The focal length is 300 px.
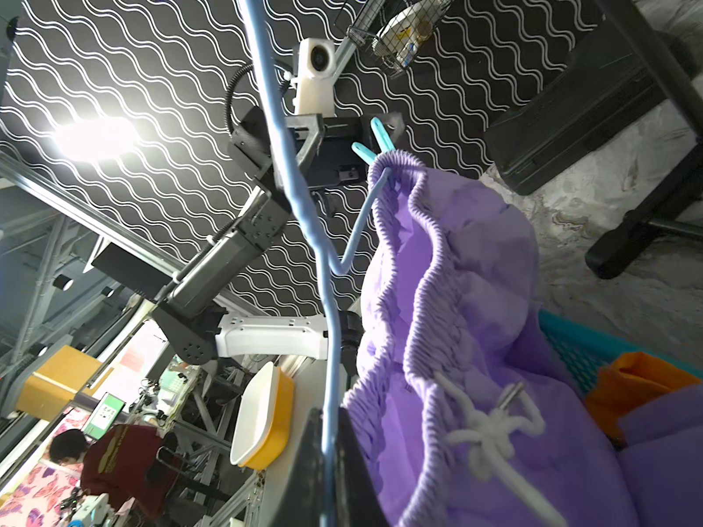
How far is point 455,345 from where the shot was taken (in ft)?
0.51

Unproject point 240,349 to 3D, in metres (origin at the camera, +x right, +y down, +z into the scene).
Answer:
(-0.192, 0.137, 0.495)

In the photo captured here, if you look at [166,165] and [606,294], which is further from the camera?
[166,165]

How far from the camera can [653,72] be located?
0.30 metres

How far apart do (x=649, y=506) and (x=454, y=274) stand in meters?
0.17

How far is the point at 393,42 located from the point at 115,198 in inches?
27.55

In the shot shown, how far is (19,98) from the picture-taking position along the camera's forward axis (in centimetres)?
57.0

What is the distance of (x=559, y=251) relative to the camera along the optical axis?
17.13 inches

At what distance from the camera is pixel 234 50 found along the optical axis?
0.58m

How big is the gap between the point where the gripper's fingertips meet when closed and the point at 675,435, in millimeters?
222

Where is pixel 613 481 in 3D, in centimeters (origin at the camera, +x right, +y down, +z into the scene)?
(14.9, 11.6, 18.2)

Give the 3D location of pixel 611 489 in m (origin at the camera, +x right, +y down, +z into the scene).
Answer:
(0.146, 0.119, 0.180)

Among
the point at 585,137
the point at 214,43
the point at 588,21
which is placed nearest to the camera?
the point at 585,137

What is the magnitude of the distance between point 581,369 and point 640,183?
278 millimetres

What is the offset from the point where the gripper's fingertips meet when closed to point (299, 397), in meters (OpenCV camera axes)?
(-0.147, 0.310, 0.753)

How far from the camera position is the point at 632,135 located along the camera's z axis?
442 mm

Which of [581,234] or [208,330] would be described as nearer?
[581,234]

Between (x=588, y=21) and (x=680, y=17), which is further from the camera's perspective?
(x=588, y=21)

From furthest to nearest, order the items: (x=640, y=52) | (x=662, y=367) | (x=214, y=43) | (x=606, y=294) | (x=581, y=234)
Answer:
(x=214, y=43) → (x=581, y=234) → (x=606, y=294) → (x=640, y=52) → (x=662, y=367)

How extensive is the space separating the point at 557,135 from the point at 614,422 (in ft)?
1.33

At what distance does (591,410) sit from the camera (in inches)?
9.58

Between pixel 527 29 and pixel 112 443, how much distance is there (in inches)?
103.45

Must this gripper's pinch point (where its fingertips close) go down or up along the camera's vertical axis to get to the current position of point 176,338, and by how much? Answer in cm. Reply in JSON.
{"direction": "down", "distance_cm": 6.2}

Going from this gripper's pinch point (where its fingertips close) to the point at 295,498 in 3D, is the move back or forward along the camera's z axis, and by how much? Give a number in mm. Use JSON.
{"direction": "back", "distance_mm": 37}

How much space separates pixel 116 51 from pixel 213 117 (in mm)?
210

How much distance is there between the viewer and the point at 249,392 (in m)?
0.91

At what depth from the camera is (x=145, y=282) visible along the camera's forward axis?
0.82m
